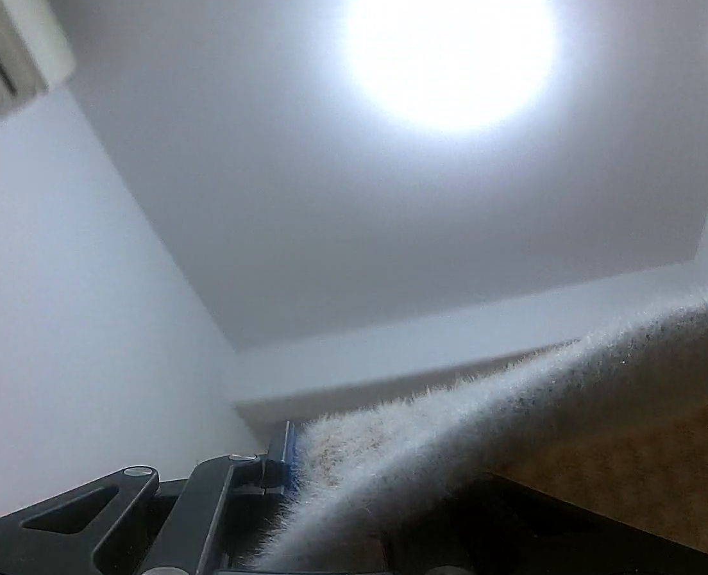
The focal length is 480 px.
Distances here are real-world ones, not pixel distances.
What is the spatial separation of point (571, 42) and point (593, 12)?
0.525 ft

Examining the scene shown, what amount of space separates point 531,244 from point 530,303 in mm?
342

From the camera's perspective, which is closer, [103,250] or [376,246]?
[103,250]

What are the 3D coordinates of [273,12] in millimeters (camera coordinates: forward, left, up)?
(1372, 239, 905)

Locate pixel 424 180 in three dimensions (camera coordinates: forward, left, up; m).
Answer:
(1.866, -0.281, 0.425)

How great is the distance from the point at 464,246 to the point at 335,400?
979 mm

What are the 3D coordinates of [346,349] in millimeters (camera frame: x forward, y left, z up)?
(2391, 36, -306)

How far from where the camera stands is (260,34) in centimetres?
142.1

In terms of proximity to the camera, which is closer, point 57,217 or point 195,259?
point 57,217

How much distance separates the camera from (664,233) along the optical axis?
209.9cm

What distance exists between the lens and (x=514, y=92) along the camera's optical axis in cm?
161.6

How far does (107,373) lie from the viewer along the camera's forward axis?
54.71 inches

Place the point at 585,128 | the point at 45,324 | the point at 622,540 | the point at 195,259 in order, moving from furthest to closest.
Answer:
the point at 195,259, the point at 585,128, the point at 45,324, the point at 622,540

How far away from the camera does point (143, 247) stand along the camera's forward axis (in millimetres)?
1804

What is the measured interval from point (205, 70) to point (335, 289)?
115.3 centimetres

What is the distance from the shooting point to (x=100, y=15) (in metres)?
1.275

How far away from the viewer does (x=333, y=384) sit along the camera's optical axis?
2.271m

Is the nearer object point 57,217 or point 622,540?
point 622,540

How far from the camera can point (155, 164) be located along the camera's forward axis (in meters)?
1.716

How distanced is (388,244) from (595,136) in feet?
3.340

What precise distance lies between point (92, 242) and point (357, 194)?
1019mm

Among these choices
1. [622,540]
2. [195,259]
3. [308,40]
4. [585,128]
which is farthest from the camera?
[195,259]

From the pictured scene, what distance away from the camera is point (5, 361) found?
38.17 inches
